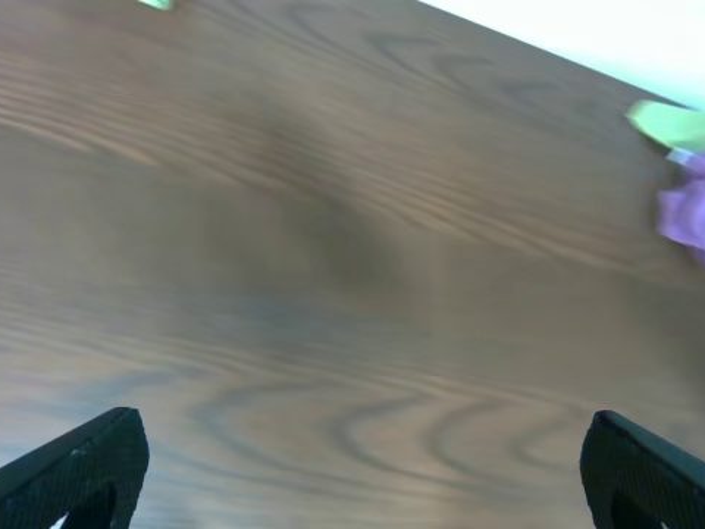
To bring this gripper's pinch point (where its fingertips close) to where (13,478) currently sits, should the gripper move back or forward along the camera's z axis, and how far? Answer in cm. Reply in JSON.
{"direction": "back", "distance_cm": 3.0}

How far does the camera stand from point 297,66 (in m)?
0.545

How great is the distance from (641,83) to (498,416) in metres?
0.642

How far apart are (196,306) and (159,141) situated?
166 millimetres

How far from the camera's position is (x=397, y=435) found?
1.446 ft

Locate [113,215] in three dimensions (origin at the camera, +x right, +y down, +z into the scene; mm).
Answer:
(-210, -43, 421)

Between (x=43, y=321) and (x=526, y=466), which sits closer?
(x=43, y=321)

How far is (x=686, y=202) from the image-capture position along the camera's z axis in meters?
0.679

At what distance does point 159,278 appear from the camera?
41.6 centimetres

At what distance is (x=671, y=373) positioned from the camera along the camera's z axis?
22.99 inches

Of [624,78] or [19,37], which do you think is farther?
[624,78]

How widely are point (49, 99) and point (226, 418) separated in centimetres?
33.0

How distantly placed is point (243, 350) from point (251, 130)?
0.229 m

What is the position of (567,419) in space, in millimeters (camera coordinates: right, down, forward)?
(233, 168, 509)

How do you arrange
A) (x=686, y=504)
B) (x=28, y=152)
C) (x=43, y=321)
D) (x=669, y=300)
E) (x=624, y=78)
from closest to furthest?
(x=686, y=504) < (x=43, y=321) < (x=28, y=152) < (x=669, y=300) < (x=624, y=78)

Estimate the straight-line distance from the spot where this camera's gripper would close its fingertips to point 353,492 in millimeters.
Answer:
356

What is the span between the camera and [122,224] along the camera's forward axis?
42.1 cm

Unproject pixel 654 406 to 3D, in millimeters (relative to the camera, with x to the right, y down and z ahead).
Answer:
(360, 169, 557)

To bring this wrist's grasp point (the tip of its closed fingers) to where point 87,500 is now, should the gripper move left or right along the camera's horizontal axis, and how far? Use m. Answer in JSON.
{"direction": "left", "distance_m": 0.044}

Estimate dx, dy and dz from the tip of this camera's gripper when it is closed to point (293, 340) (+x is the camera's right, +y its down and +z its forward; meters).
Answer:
(-0.055, 0.035, 0.343)

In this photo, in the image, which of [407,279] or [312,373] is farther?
[407,279]

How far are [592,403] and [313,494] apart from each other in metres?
0.331

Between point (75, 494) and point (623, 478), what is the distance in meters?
0.090

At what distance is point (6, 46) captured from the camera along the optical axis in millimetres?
439

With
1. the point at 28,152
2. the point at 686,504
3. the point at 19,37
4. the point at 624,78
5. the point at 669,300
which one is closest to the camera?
the point at 686,504

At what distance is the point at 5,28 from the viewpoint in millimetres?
444

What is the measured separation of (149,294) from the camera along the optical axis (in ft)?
1.342
